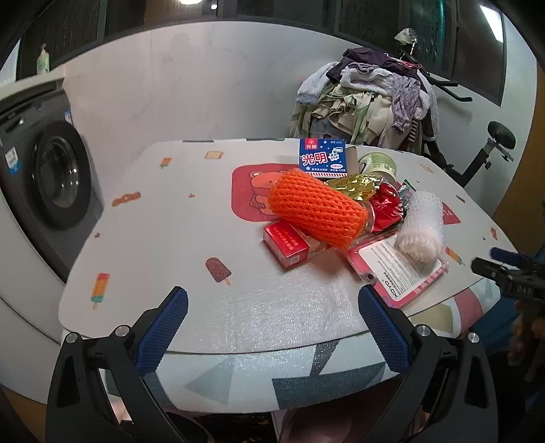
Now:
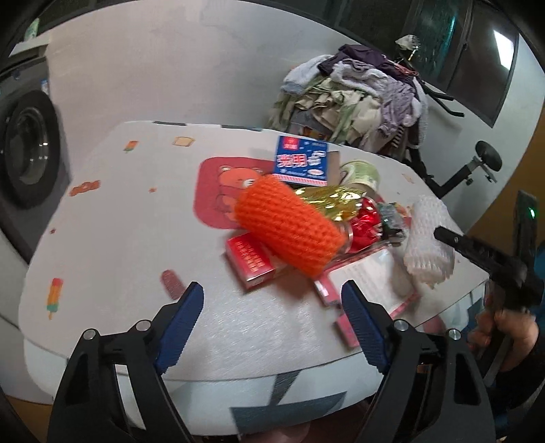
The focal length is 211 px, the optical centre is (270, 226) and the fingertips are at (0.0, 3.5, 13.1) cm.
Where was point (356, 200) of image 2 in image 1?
[375, 183]
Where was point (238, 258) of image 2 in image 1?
[276, 241]
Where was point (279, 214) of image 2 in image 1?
[306, 197]
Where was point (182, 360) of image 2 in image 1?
[227, 334]
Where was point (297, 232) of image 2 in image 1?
[323, 210]
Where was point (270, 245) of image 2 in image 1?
[302, 226]
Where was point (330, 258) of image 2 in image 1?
[357, 230]
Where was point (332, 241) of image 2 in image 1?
[356, 213]
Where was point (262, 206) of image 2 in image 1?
[291, 193]
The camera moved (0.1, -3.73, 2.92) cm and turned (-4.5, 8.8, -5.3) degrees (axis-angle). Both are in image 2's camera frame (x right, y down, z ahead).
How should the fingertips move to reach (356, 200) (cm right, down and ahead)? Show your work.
Match in image 1: (375, 183)
Lens distortion: too large to triangulate
Estimated depth: about 24.5 cm
Right of the camera: about 10.7 cm
Down from the camera: about -3.2 cm
Offset = (right, down, depth) - fingertips = (10.7, -3.2, 24.5) - (0.0, 3.5, 13.1) = (10.7, -6.7, 11.4) cm
If I closed now, would that point be between the fingertips? no
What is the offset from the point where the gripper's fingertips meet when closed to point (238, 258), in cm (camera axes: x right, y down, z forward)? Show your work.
Match in image 1: (276, 241)
Lens distortion: small
With the camera's turn undone = (276, 241) rotated by (4.5, -8.8, 5.3) degrees = (243, 223)
Parallax in y = 223 - 258 = -35 px
Pixels from centre = 223 - 226 = -3 px
Depth = (focal length * move down - pixels from centre * move ahead) / parallax = (211 * (-3.73) - (-3) * 2.92) / (-35) = (-787.03 - (-8.76)) / (-35) = -778.27 / (-35) = 22.2 cm
Right of the camera = (x - centre x) * depth / focal length = (238 - 270) * 22.2 / 211 = -3.4 cm
Down from the camera = (y - centre y) * depth / focal length = (258 - 226) * 22.2 / 211 = 3.4 cm
Offset = (right, down, depth) - fingertips = (-3.4, 3.4, 22.2) - (0.0, 3.5, 13.1) = (-3.4, -0.1, 9.1) cm
If I closed now, would that point be between the fingertips? no
